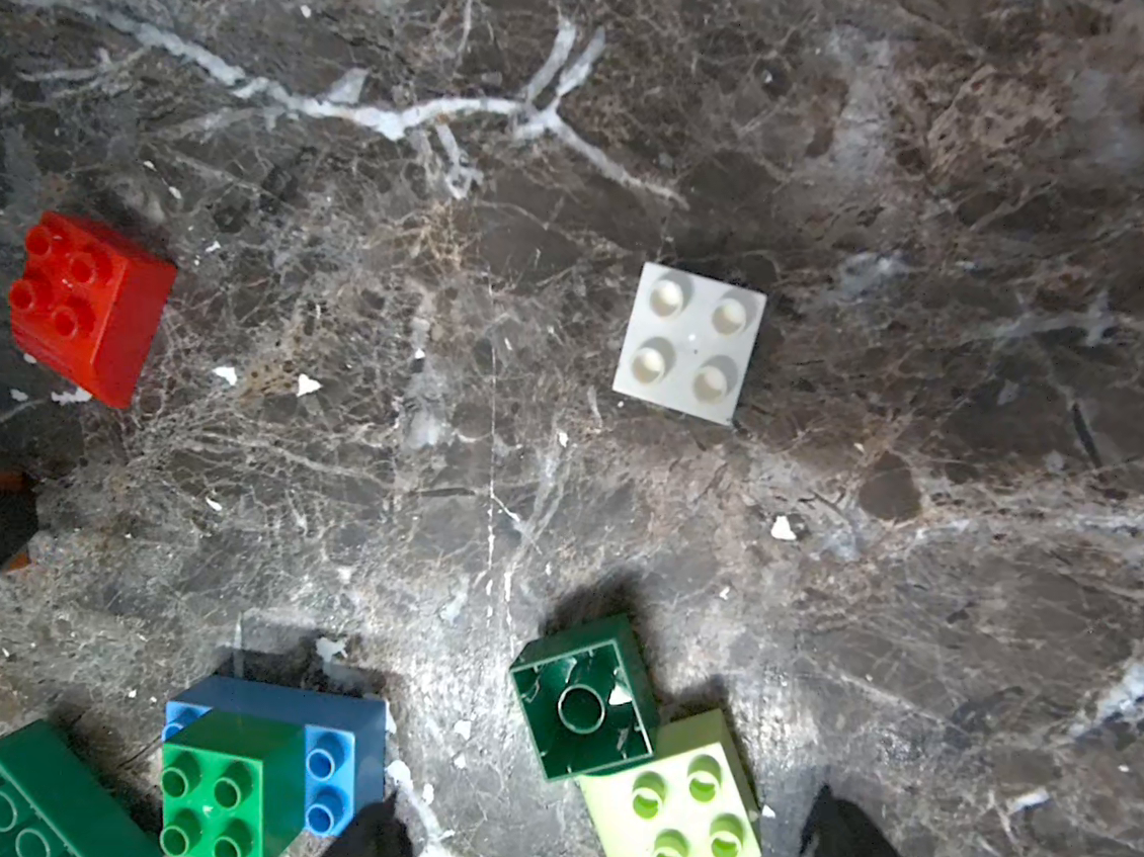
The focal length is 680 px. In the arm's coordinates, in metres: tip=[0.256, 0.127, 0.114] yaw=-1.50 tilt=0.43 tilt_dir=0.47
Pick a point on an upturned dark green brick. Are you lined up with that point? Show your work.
Upturned dark green brick: pixel (586, 697)
Going straight down, the gripper lands at: (668, 598)
Offset right in the picture ≈ -0.021 m
Offset up in the picture ≈ -0.023 m
Picture right, in the arm's axes = (cos(yaw), sin(yaw)) = (cos(-1.50), sin(-1.50)) = (0.071, -0.997)
Picture up, in the arm's axes = (-sin(yaw), cos(yaw)) = (0.997, 0.071)
Move = offset right × picture right + offset up × picture up = -0.021 × (0.071, -0.997) + (-0.023) × (0.997, 0.071) = (-0.024, 0.019) m
New position = tip + move = (0.256, 0.127) + (-0.024, 0.019) = (0.232, 0.146) m
Distance to move = √((-0.024)² + 0.019²) = 0.031 m
Lined up (within 0.02 m)? 0.031 ≥ 0.02, so no
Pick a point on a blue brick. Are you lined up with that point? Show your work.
Blue brick: pixel (337, 743)
Going straight down, the gripper lands at: (668, 598)
Offset right in the picture ≈ -0.096 m
Offset up in the picture ≈ -0.041 m
Picture right, in the arm's axes = (cos(yaw), sin(yaw)) = (cos(-1.50), sin(-1.50)) = (0.071, -0.997)
Picture up, in the arm's axes = (-sin(yaw), cos(yaw)) = (0.997, 0.071)
Move = offset right × picture right + offset up × picture up = -0.096 × (0.071, -0.997) + (-0.041) × (0.997, 0.071) = (-0.048, 0.093) m
New position = tip + move = (0.256, 0.127) + (-0.048, 0.093) = (0.208, 0.220) m
Distance to move = √((-0.048)² + 0.093²) = 0.105 m
Lined up (within 0.02 m)? 0.105 ≥ 0.02, so no
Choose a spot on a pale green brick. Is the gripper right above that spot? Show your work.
Pale green brick: pixel (672, 803)
Going straight down, the gripper lands at: (668, 598)
Offset right in the picture ≈ 0.004 m
Offset up in the picture ≈ -0.047 m
Picture right, in the arm's axes = (cos(yaw), sin(yaw)) = (cos(-1.50), sin(-1.50)) = (0.071, -0.997)
Picture up, in the arm's axes = (-sin(yaw), cos(yaw)) = (0.997, 0.071)
Move = offset right × picture right + offset up × picture up = 0.004 × (0.071, -0.997) + (-0.047) × (0.997, 0.071) = (-0.047, -0.007) m
New position = tip + move = (0.256, 0.127) + (-0.047, -0.007) = (0.209, 0.120) m
Distance to move = √((-0.047)² + (-0.007)²) = 0.048 m
Lined up (within 0.02 m)? 0.048 ≥ 0.02, so no
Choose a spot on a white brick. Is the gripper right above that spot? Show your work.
White brick: pixel (687, 341)
Going straight down, the gripper lands at: (668, 598)
Offset right in the picture ≈ 0.006 m
Offset up in the picture ≈ 0.069 m
Picture right, in the arm's axes = (cos(yaw), sin(yaw)) = (cos(-1.50), sin(-1.50)) = (0.071, -0.997)
Picture up, in the arm's axes = (-sin(yaw), cos(yaw)) = (0.997, 0.071)
Move = offset right × picture right + offset up × picture up = 0.006 × (0.071, -0.997) + 0.069 × (0.997, 0.071) = (0.069, -0.001) m
New position = tip + move = (0.256, 0.127) + (0.069, -0.001) = (0.325, 0.126) m
Distance to move = √(0.069² + (-0.001)²) = 0.069 m
Lined up (within 0.02 m)? 0.069 ≥ 0.02, so no
